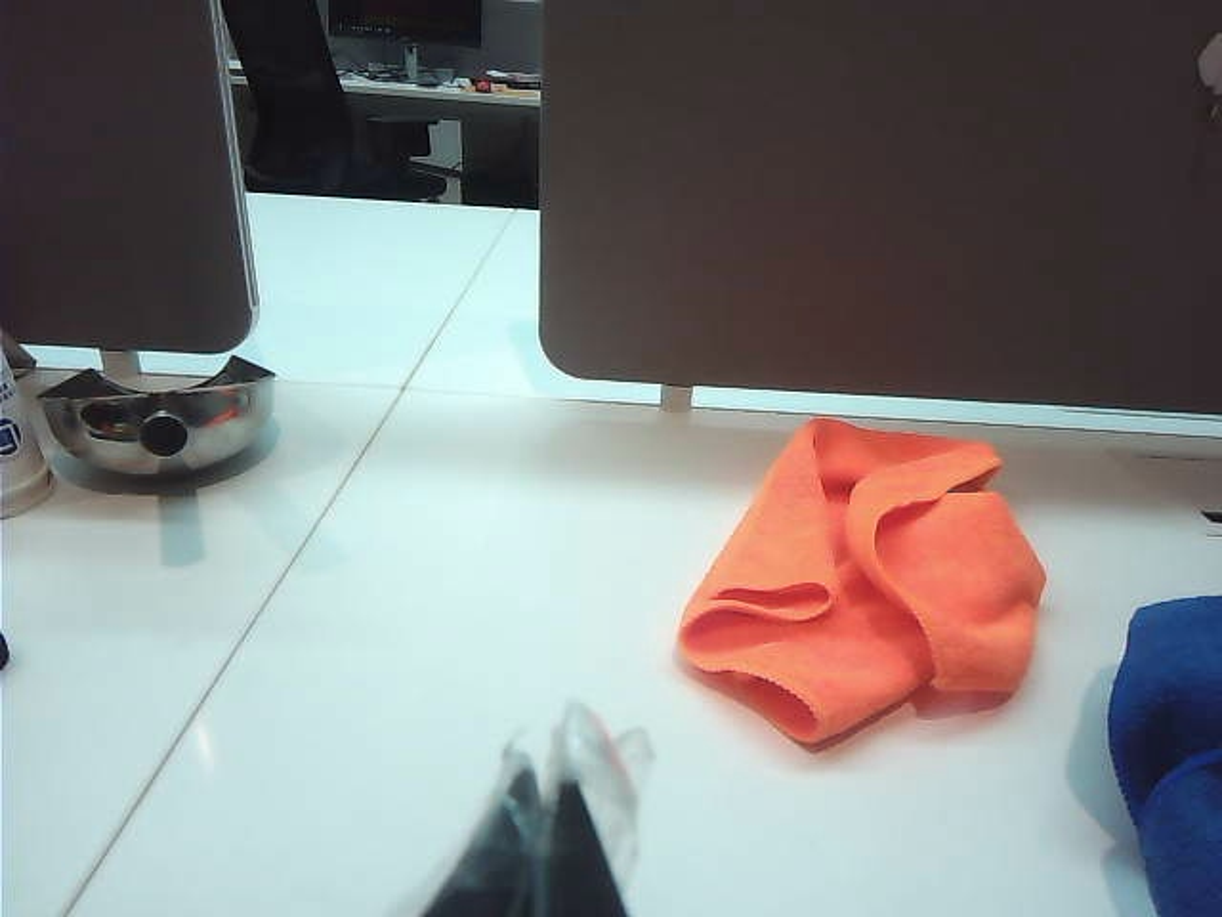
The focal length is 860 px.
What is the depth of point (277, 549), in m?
0.443
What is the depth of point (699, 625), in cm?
37.9
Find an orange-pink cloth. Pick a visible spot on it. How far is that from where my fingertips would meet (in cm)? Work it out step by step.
Where the fingertips would meet: pixel (542, 808), depth ≈ 9.5 cm
Orange-pink cloth: pixel (860, 572), depth ≈ 40.8 cm
Forward = object depth − fingertip depth = 40.8 − 9.5 = 31.3 cm
Right of the fingertips ≈ 11.9 cm
Down from the fingertips ≈ 1.4 cm
Total distance = √(forward² + right² + down²) = √(31.3² + 11.9² + 1.4²) = 33.5 cm
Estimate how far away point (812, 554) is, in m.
0.421
